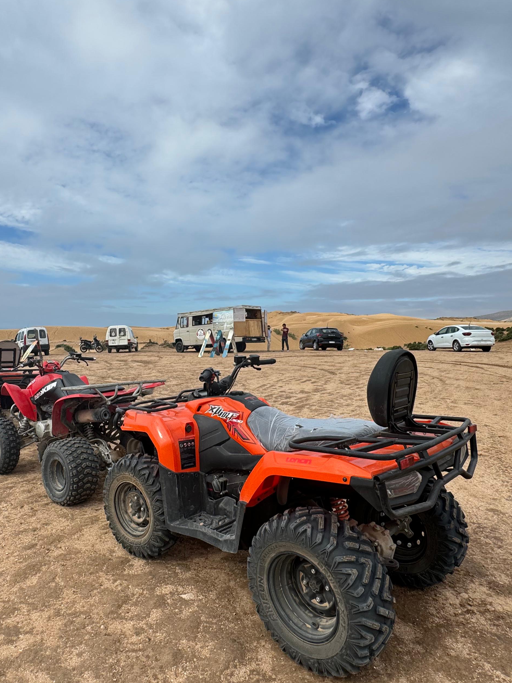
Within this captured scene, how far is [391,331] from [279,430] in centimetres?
3928

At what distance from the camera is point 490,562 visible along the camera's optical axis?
3.67 meters

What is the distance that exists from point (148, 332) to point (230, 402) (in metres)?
55.4

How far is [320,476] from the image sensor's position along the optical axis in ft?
7.55

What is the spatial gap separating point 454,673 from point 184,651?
137 cm

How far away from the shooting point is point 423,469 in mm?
2406

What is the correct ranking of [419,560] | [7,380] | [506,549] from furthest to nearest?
[7,380], [506,549], [419,560]

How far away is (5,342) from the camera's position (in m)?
7.74

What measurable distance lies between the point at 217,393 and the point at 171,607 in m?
1.50

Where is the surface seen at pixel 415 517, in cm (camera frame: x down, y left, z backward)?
(116, -101, -327)

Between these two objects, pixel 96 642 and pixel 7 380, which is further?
pixel 7 380

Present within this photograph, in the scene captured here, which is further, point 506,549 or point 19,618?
point 506,549

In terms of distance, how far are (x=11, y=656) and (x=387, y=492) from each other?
2166 millimetres

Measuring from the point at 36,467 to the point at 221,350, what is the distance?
1937 cm

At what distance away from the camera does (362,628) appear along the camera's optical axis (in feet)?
7.30

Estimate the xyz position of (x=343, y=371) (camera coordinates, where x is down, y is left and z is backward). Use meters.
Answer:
(0.98, -2.63, -15.38)

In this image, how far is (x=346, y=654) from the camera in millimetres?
2260

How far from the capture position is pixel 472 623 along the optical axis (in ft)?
9.62

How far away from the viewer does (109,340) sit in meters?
28.7

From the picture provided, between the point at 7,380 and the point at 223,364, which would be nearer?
the point at 7,380

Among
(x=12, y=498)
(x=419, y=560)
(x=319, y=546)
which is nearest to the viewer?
(x=319, y=546)

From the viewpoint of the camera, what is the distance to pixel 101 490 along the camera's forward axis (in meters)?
5.14

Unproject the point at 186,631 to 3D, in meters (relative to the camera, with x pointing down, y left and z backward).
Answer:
(1.69, 0.42, -2.72)
